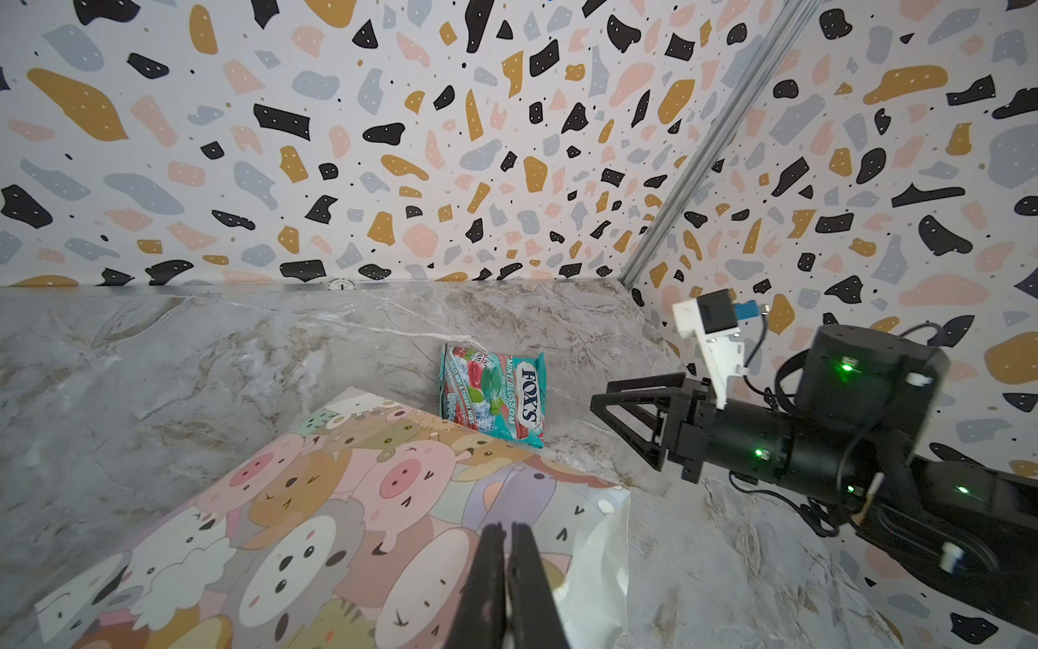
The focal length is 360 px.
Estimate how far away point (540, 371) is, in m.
0.52
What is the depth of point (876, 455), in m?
0.25
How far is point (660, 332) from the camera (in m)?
0.82
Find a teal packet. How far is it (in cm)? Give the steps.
Pixel: (492, 386)
Edges: (441, 391), (543, 401)
Size in pixels = √((543 - 441)² + (401 - 391)²) = 102 px
Real size ≈ 13.9 cm
Depth = focal length · real size / size in pixels = 360 · 13.9 / 102 = 49.1 cm
